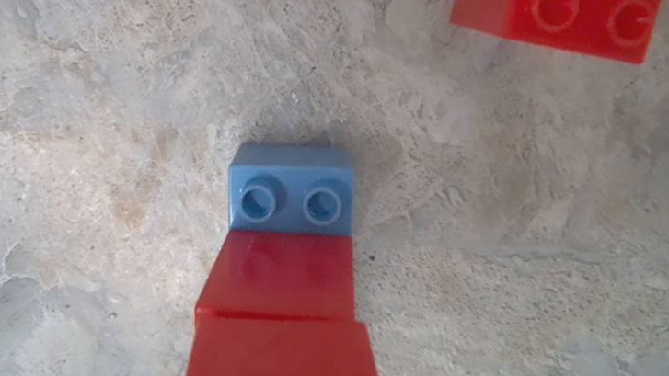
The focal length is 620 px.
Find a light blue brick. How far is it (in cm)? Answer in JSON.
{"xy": [291, 188], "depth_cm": 15.6}
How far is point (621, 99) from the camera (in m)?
0.17
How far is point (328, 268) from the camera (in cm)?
14.0
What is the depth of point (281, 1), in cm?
16.6
